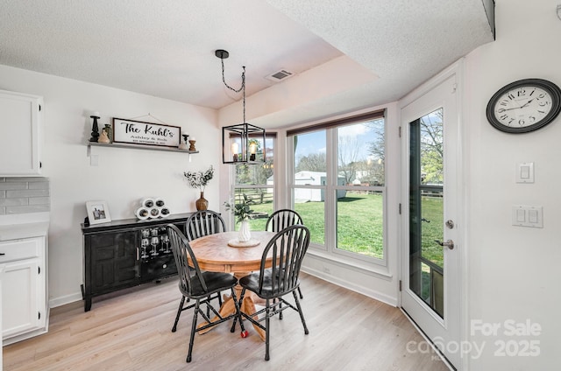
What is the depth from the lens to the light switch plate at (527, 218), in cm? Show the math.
Edge pixels: (511, 216), (542, 216)
True size across the line of sight ≈ 17.3 cm
Apparent size = 542 - 511 = 31 px
Focal length ≈ 250 px
Distance from the camera = focal length · true size / apparent size = 250 · 17.3 / 31 = 139.5 cm
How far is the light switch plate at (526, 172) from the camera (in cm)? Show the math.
Edge pixels: (525, 163), (525, 183)
True size across the line of sight ≈ 11.5 cm
Apparent size = 183 - 163 = 20 px
Distance from the camera = focal length · true size / apparent size = 250 · 11.5 / 20 = 143.8 cm
